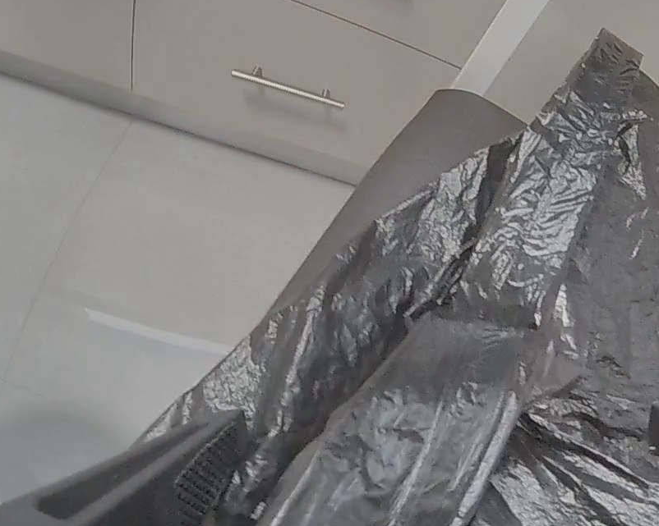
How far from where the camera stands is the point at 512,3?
239 mm

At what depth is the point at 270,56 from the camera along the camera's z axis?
1.701 feet

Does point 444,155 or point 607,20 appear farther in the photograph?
point 607,20

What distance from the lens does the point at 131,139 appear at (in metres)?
0.693

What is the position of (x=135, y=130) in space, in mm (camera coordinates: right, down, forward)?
(-341, -214, 703)

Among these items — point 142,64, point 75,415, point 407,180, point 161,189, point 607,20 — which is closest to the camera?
point 407,180

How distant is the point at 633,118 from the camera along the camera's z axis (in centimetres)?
16.2

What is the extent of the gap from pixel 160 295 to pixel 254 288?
132 mm

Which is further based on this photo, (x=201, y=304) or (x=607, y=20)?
(x=201, y=304)

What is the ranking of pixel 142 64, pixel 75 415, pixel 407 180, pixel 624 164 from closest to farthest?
pixel 624 164, pixel 407 180, pixel 75 415, pixel 142 64

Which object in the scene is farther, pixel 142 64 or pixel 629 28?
pixel 142 64

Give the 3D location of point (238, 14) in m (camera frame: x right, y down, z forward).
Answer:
(-0.124, -0.295, 0.473)

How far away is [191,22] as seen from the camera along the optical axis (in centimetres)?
49.0

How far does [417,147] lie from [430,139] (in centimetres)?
1.3

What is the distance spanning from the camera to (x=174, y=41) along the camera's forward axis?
0.518 metres

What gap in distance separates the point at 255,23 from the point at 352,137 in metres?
0.217

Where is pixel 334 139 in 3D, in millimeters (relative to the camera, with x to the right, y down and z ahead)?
(4, -184, 626)

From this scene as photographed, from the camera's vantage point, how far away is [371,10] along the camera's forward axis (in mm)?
441

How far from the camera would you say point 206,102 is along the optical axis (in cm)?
60.0

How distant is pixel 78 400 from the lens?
1.630ft

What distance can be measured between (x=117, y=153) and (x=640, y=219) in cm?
72.8

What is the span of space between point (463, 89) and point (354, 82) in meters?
0.277

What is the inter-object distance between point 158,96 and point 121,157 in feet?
0.433
